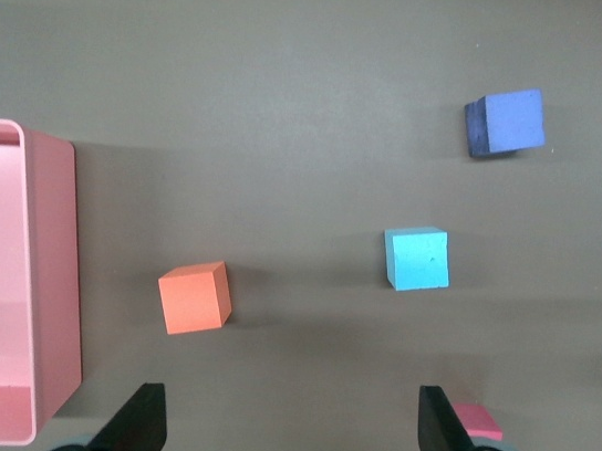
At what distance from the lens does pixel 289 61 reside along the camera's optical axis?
1.624 feet

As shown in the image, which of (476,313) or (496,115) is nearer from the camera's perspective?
(496,115)

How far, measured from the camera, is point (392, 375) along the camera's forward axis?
0.526 m

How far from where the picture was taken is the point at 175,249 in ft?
1.708

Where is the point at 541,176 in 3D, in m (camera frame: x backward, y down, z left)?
(-0.497, -0.059, -0.287)

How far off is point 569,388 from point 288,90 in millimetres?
508

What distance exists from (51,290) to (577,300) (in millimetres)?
607

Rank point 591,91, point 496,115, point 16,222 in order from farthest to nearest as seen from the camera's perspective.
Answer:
point 16,222
point 591,91
point 496,115

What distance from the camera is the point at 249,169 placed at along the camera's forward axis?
0.508 metres

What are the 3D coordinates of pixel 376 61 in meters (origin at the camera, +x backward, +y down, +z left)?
(-0.491, -0.189, -0.087)

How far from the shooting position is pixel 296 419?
53.6 cm

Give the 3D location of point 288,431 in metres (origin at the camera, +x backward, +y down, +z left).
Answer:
(-0.537, 0.262, 0.016)

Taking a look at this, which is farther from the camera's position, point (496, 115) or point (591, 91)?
point (591, 91)

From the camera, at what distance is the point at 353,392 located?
1.739 ft

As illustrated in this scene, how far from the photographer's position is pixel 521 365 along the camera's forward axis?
0.519m

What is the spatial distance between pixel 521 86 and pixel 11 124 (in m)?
0.534

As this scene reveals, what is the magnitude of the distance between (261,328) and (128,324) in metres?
0.163

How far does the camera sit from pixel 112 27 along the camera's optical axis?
1.635 ft

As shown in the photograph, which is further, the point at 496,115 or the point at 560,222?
the point at 560,222

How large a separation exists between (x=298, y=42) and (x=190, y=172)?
0.195 m

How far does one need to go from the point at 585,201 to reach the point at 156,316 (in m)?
0.539

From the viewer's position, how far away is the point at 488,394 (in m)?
0.524

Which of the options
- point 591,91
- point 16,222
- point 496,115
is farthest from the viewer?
point 16,222
